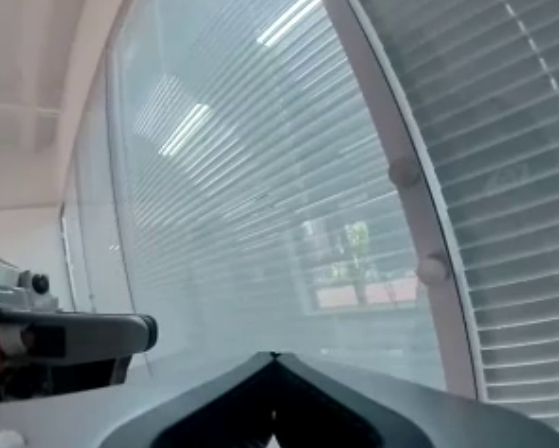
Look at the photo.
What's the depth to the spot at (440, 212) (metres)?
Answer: That's 0.29 metres.
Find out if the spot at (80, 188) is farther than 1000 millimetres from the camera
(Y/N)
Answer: Y
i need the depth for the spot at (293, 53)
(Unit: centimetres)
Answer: Somewhere near 42 centimetres.
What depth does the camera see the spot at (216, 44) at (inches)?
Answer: Roughly 22 inches.
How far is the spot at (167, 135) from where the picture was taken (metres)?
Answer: Depth: 0.74 metres.
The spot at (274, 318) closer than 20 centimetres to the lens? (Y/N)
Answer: N
